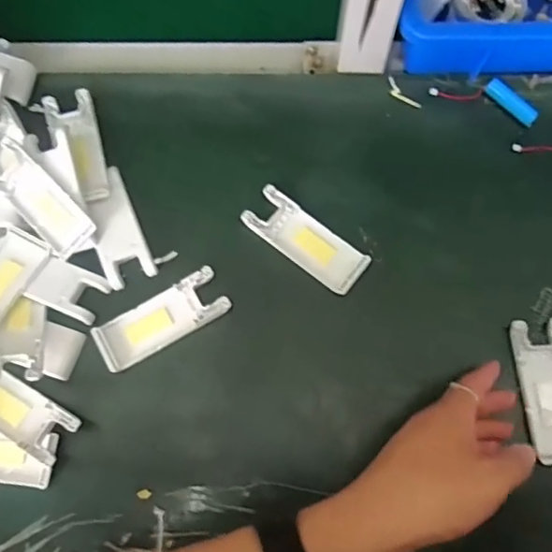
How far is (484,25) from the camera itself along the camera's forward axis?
437mm

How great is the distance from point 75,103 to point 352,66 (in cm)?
24.4

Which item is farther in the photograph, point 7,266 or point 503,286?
point 503,286

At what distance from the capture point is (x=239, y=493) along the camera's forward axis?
1.360 feet

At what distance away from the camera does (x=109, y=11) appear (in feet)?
2.741

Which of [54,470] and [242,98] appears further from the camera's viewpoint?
[242,98]

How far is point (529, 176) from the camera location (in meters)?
0.499

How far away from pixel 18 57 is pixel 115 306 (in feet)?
0.788

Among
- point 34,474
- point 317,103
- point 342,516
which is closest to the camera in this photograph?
point 342,516

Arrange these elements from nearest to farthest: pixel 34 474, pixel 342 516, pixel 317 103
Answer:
1. pixel 342 516
2. pixel 34 474
3. pixel 317 103

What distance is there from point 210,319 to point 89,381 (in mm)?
107

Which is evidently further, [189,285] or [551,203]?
[551,203]

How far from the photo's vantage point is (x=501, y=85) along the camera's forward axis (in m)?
0.485

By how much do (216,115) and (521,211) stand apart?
0.949 ft

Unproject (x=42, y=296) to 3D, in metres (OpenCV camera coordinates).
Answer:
(-0.185, 0.016, 0.438)

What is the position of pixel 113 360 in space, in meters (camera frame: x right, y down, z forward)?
(-0.126, 0.066, 0.429)

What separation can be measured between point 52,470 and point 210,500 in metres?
0.121

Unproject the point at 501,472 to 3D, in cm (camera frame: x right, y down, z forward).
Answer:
(13.0, 11.3, 31.9)

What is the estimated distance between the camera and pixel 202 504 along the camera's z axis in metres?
0.413

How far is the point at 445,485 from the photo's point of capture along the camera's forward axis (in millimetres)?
307

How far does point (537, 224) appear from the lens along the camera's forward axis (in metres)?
0.496

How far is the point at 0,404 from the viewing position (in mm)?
425

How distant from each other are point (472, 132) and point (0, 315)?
429mm
